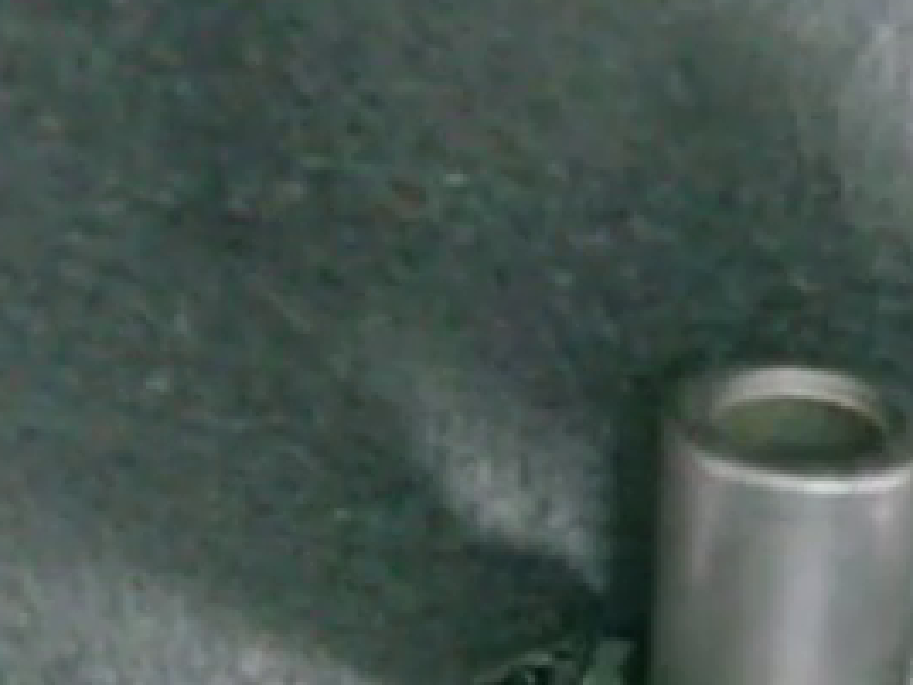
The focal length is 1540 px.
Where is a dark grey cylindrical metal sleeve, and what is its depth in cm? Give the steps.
Location: (802, 472)
Edges: (655, 624), (909, 650)
Apparent size = √((909 - 655)² + (650 - 624)²) = 255 px
Actual size ≈ 2.2 cm
Distance = focal length · actual size / apparent size = 1540 · 2.2 / 255 = 13.3 cm
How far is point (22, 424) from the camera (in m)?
0.15
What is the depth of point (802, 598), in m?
0.12
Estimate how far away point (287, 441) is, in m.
0.15
